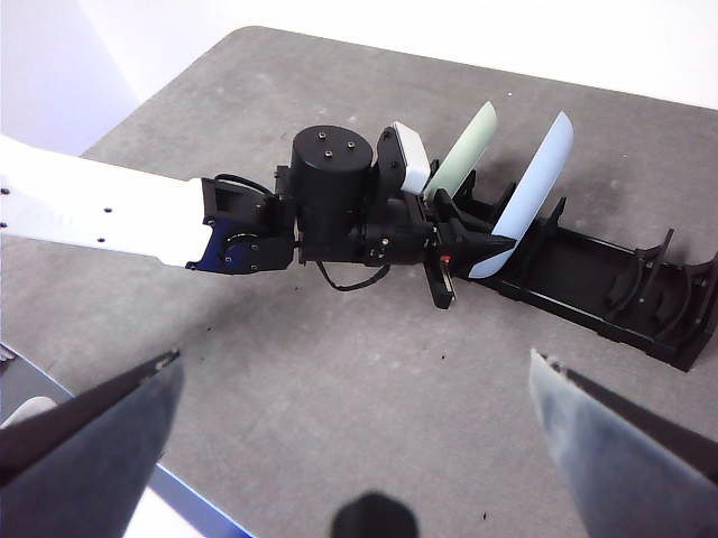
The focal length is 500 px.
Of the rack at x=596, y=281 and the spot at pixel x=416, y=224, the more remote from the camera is the rack at x=596, y=281.
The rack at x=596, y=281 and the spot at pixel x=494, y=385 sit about 17.6 centimeters from each other.
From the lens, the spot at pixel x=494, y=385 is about 53.9 centimeters away.
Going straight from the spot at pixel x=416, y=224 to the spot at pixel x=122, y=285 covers 47.9 centimeters.
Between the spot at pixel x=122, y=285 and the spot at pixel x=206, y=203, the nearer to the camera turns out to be the spot at pixel x=206, y=203.
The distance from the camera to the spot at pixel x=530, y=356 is 55.1 centimeters.
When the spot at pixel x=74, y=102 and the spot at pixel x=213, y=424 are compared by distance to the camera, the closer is the spot at pixel x=213, y=424.
